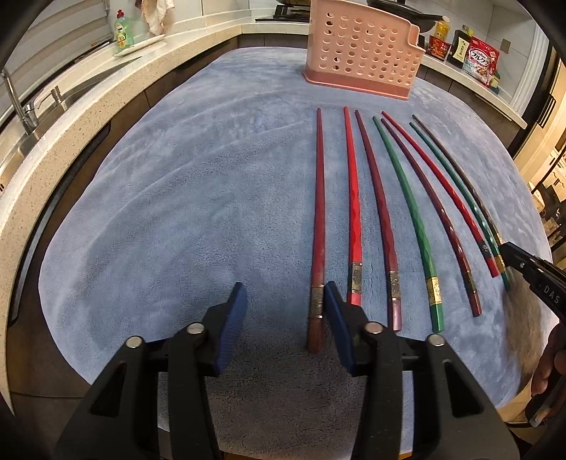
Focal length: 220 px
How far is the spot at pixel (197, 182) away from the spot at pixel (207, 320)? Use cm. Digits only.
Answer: 11.5
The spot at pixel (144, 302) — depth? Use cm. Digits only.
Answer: 11.4
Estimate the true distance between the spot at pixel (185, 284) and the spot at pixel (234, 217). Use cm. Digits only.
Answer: 5.6
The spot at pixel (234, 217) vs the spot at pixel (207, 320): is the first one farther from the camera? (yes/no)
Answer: yes
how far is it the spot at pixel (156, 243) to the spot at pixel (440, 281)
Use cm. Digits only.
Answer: 20.9
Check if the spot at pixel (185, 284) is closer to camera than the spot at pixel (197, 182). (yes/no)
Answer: yes
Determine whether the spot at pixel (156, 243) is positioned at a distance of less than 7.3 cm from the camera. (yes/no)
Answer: no
